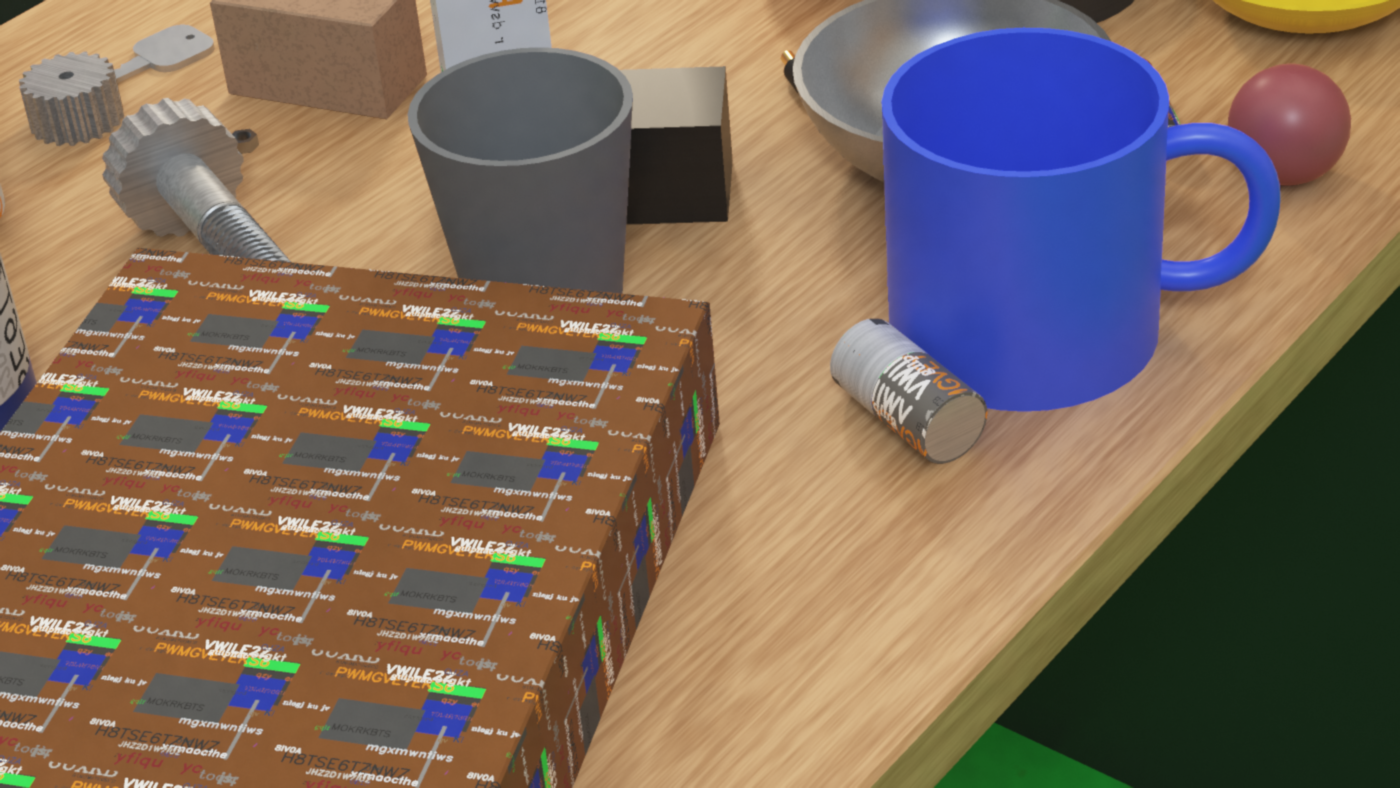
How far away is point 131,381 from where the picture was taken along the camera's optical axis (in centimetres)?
80.5

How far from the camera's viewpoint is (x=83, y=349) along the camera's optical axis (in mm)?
820

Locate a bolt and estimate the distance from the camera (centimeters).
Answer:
(184, 179), 92.8 centimeters

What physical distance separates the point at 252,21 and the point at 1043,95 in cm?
32.2

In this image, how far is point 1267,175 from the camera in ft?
2.715

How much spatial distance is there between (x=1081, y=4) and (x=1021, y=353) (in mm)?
247

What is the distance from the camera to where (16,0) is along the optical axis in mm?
2379

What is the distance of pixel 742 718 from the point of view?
741mm

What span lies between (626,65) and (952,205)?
264 millimetres

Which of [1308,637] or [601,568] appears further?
[1308,637]

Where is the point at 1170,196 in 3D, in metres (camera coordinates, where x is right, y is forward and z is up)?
(0.168, 0.935, 0.070)

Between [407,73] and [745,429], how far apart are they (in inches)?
10.16

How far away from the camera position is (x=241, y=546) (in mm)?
738

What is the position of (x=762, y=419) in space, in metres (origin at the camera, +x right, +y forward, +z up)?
(0.020, 0.849, -0.008)

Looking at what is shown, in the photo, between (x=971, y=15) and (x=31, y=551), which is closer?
(x=31, y=551)

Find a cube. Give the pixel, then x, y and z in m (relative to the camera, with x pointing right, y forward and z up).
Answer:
[679,146], at (-0.007, 0.923, 0.087)

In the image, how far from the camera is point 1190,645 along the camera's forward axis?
152.6 cm

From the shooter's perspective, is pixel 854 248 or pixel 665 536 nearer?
pixel 665 536

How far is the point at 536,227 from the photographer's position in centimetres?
84.3
